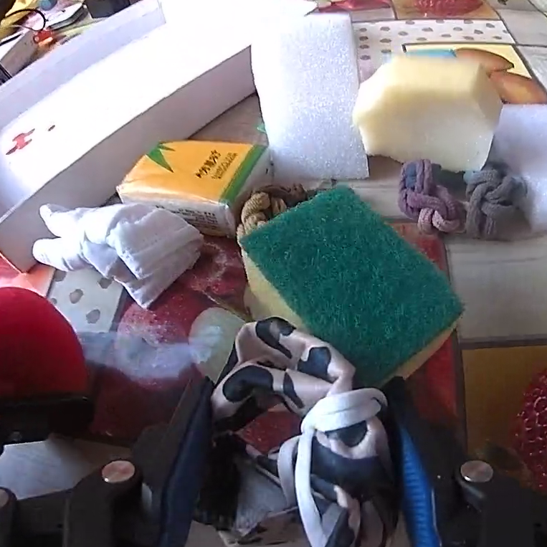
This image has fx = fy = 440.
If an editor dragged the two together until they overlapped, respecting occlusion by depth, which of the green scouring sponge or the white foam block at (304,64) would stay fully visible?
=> The green scouring sponge
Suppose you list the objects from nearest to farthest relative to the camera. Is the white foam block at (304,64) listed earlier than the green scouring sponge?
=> No
